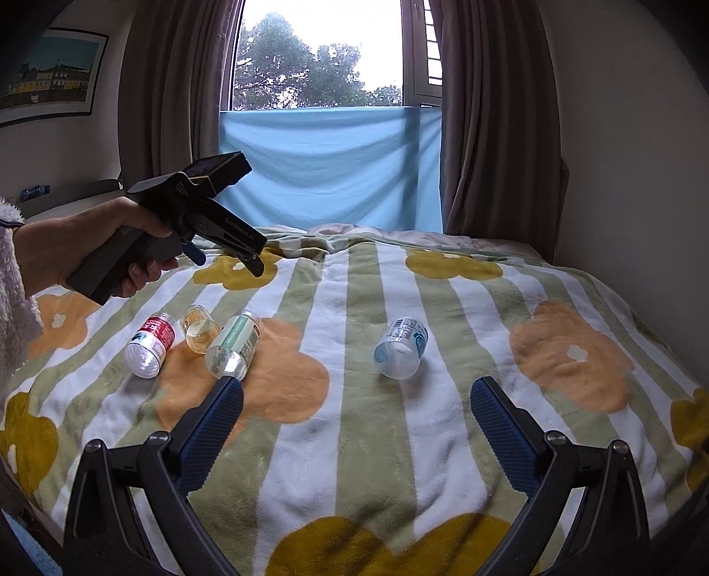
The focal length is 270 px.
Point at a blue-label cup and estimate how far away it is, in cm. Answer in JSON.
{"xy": [401, 348], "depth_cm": 32.5}
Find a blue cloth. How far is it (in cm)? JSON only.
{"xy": [329, 169], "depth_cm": 109.7}
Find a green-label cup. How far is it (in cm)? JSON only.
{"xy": [234, 346], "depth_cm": 32.2}
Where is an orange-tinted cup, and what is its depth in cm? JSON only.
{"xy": [200, 329], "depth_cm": 37.3}
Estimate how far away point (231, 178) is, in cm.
22.9
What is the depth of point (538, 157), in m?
0.86
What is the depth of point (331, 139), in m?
1.04
